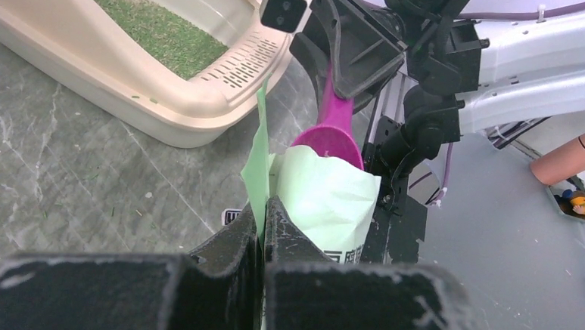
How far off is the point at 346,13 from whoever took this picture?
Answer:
The depth is 293 millimetres.
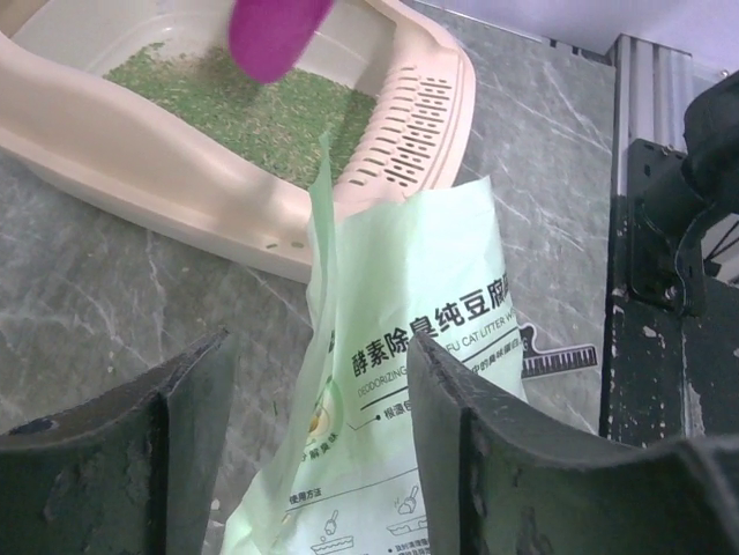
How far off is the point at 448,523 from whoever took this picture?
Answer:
The depth is 96 millimetres.
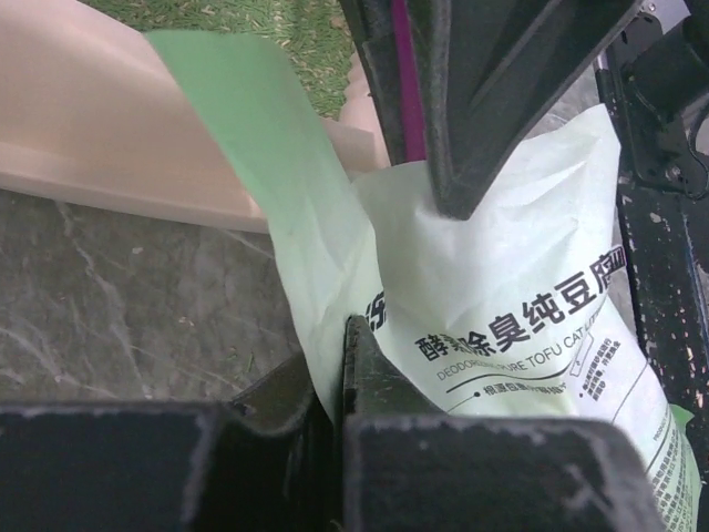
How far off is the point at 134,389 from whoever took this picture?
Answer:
The depth is 243 millimetres.
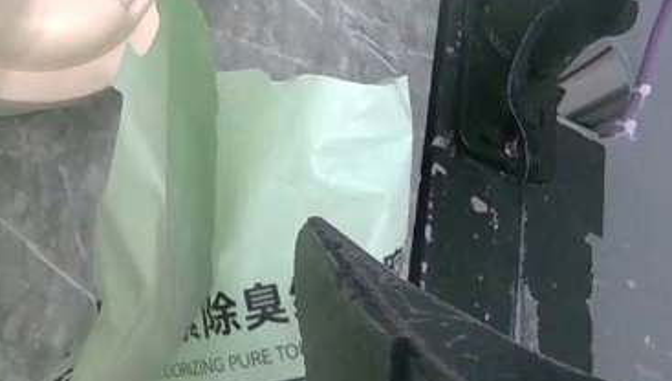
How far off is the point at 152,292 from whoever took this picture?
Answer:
The depth is 201 millimetres.
